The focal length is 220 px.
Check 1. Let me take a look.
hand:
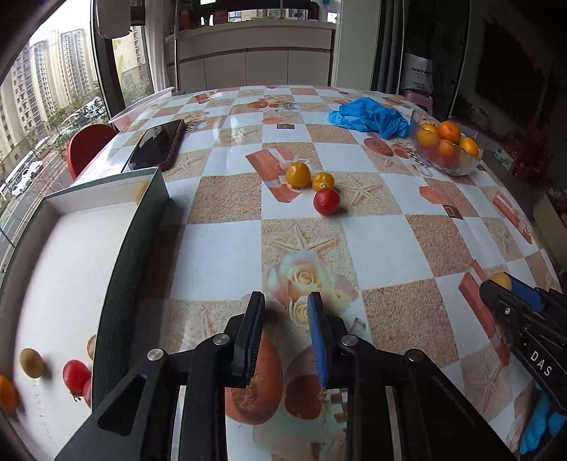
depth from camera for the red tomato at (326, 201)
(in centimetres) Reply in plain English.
Somewhere near 16.4 centimeters.
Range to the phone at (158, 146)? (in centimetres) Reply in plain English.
Around 24.8 centimeters.
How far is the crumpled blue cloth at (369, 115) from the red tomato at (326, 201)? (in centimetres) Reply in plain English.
Best guess: 21.6 centimeters.
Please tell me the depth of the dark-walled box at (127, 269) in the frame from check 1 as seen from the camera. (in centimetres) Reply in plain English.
The camera is 11.6 centimeters from the dark-walled box at (127, 269) in the frame from check 1.
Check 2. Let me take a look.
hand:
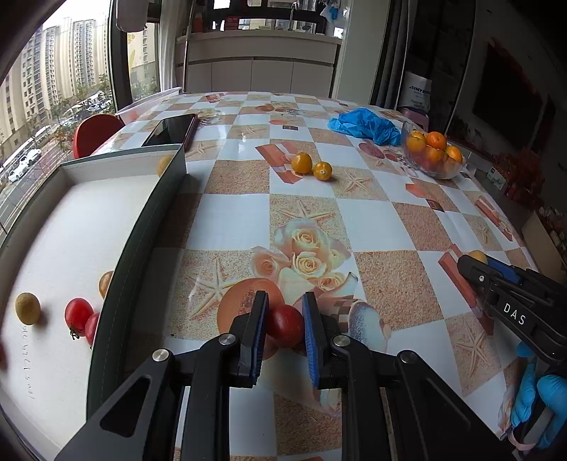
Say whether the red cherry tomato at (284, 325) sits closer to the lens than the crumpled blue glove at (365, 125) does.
yes
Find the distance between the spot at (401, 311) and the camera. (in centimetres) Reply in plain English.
Approximately 13.2 centimeters.
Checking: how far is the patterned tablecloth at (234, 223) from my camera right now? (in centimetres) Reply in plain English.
That's 17.1 centimeters.
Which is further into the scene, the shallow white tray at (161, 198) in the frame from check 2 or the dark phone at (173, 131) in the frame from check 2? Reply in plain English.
I think the dark phone.
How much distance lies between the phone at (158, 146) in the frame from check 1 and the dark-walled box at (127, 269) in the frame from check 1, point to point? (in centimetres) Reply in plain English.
About 21.6 centimeters.
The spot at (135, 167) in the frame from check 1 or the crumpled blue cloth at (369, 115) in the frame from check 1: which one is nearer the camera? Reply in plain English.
Going with the spot at (135, 167) in the frame from check 1.
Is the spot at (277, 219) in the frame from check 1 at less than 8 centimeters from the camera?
no
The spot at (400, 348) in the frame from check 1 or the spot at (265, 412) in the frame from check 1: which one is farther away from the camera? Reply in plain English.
The spot at (400, 348) in the frame from check 1 is further away.
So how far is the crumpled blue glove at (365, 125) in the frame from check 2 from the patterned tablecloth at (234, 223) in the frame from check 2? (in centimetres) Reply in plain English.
About 29.6 centimeters apart.
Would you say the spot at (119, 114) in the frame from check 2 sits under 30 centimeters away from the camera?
no
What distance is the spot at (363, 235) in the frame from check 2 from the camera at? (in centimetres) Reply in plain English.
Maybe 17.6 centimeters.
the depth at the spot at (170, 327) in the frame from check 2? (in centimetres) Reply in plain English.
11.1 centimeters.
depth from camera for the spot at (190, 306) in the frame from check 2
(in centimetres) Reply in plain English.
I'd estimate 12.2 centimeters.
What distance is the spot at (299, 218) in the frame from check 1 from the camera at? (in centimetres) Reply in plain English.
17.3 centimeters from the camera.
